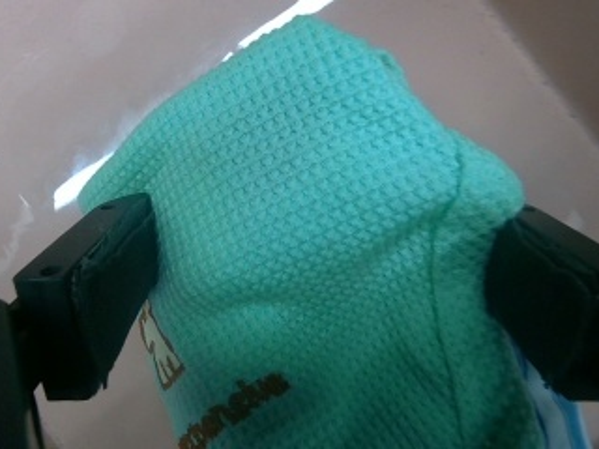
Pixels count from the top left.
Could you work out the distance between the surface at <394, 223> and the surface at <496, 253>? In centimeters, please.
2.2 cm
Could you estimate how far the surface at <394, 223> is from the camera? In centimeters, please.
8.3 cm
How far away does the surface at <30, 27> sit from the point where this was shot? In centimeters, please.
11.5 cm
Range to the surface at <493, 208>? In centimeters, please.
8.4 cm
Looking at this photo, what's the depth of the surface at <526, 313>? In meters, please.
0.077 m
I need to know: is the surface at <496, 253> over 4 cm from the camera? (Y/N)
Y
